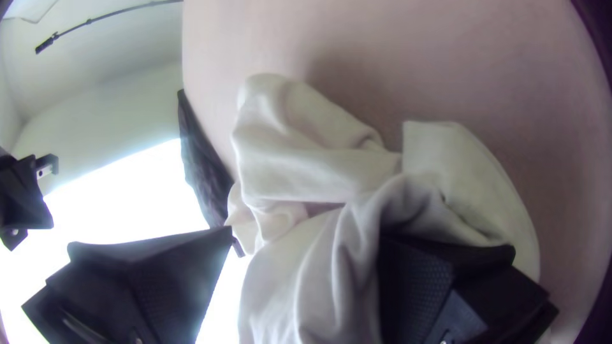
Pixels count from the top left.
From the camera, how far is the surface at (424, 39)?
Roughly 2.3 in

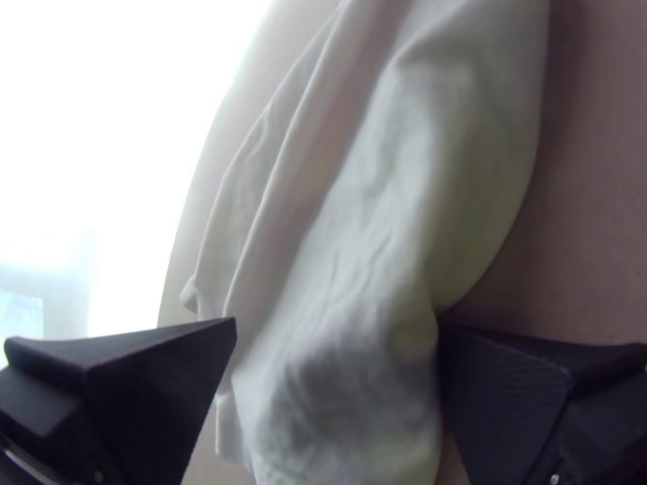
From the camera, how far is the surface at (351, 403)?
Roughly 3.2 in

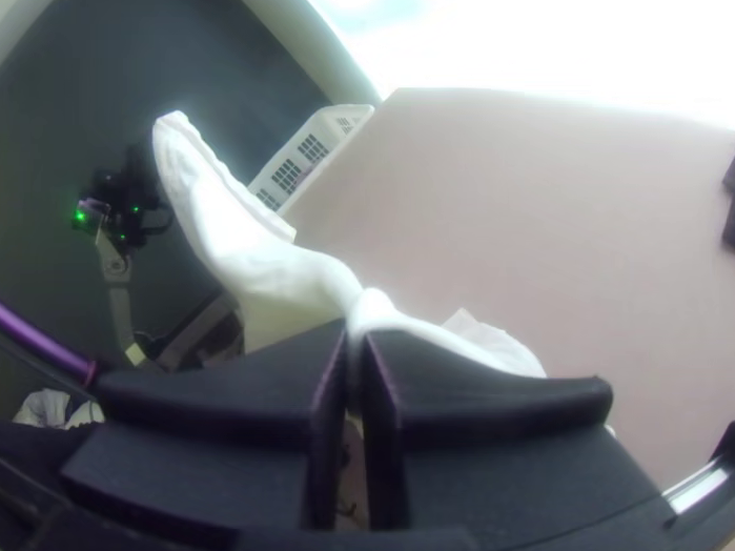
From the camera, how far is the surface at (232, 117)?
Roughly 62.7 in

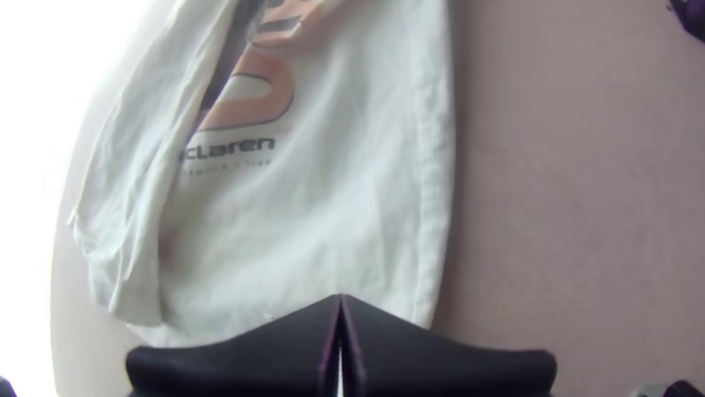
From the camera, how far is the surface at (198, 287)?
Roughly 7.4 in

